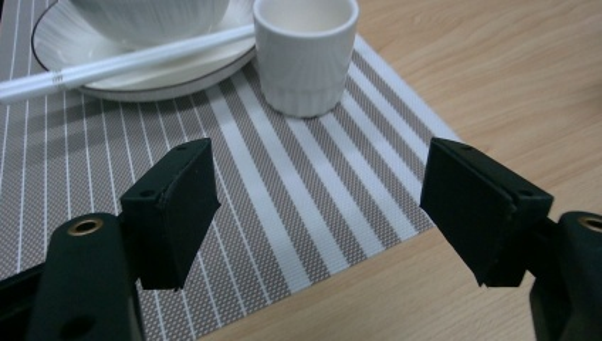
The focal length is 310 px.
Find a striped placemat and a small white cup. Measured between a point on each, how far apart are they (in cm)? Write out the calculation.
Striped placemat: at (318, 176), depth ~ 19.7 cm
Small white cup: at (300, 74), depth ~ 18.8 cm
Gap in the image plane ~ 6.4 cm
Depth gap = 19.7 - 18.8 = 0.9 cm
Distance = sqrt(gap in the image plane**2 + depth gap**2) = sqrt(6.4**2 + 0.9**2) = 6.5 cm
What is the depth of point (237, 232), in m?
0.176
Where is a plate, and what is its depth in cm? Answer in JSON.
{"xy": [67, 43], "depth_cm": 24.8}
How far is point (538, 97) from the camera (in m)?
0.243
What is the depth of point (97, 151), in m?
0.207
